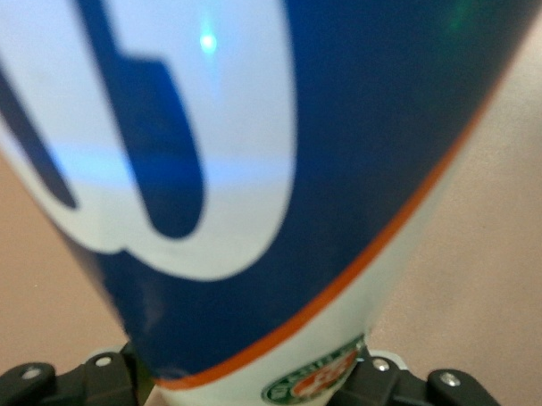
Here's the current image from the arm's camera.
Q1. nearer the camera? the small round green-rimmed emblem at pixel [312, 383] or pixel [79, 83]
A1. pixel [79, 83]

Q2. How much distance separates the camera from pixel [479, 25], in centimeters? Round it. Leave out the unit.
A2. 7

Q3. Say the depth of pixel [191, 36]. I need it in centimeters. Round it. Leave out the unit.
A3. 4

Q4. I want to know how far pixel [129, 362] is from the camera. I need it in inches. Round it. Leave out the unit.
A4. 5

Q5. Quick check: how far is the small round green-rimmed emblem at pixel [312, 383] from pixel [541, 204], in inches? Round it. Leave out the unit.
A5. 11

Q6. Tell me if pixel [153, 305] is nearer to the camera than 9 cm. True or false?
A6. true

